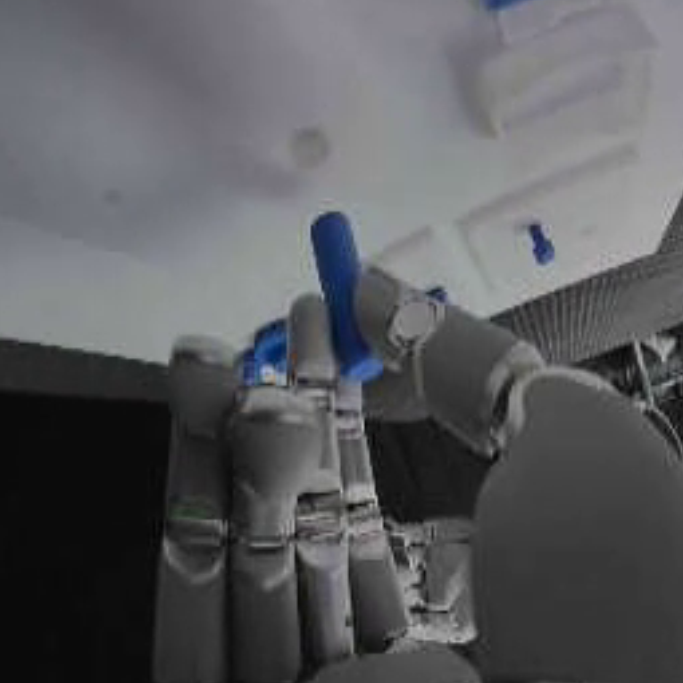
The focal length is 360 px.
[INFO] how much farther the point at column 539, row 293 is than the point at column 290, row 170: 0.152 m.
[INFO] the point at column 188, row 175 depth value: 0.139 m.
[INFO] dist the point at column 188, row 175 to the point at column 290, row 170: 0.042 m.
